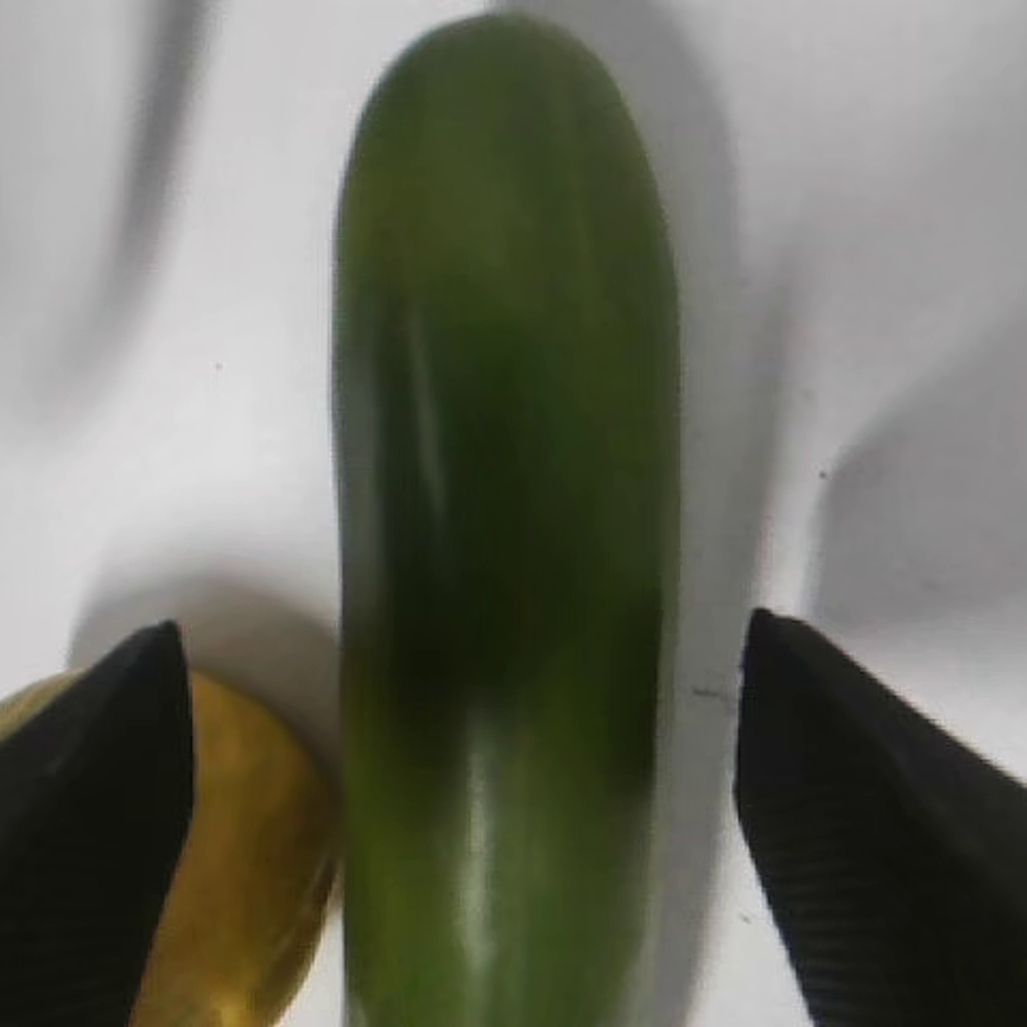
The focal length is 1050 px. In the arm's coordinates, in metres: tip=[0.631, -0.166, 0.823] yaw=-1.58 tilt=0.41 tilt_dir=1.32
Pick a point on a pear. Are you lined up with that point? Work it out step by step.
Pear: at (242, 859)
Going straight down, the gripper lands at: (461, 694)
Offset right in the image ~ -0.032 m
Offset up in the image ~ -0.032 m
Image right, in the arm's axes = (cos(yaw), sin(yaw)) = (cos(-1.58), sin(-1.58)) = (-0.009, -1.000)
Image up, in the arm's axes = (-sin(yaw), cos(yaw)) = (1.000, -0.009)
Move = offset right * image right + offset up * image up = -0.032 * (-0.009, -1.000) + (-0.032) * (1.000, -0.009) = (-0.032, 0.032) m
Target = tip + move = (0.631, -0.166) + (-0.032, 0.032) = (0.599, -0.134) m
Length of the move = sqrt((-0.032)**2 + 0.032**2) = 0.045 m
Lined up (within 0.02 m)? 0.045 >= 0.02, so no
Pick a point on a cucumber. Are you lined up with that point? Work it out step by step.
Cucumber: at (510, 493)
Going straight down, the gripper lands at: (461, 694)
Offset right in the image ~ 0.007 m
Offset up in the image ~ 0.026 m
Image right, in the arm's axes = (cos(yaw), sin(yaw)) = (cos(-1.58), sin(-1.58)) = (-0.009, -1.000)
Image up, in the arm's axes = (-sin(yaw), cos(yaw)) = (1.000, -0.009)
Move = offset right * image right + offset up * image up = 0.007 * (-0.009, -1.000) + 0.026 * (1.000, -0.009) = (0.026, -0.007) m
Target = tip + move = (0.631, -0.166) + (0.026, -0.007) = (0.657, -0.173) m
Length of the move = sqrt(0.026**2 + (-0.007)**2) = 0.027 m
Lined up (within 0.02 m)? 0.027 >= 0.02, so no
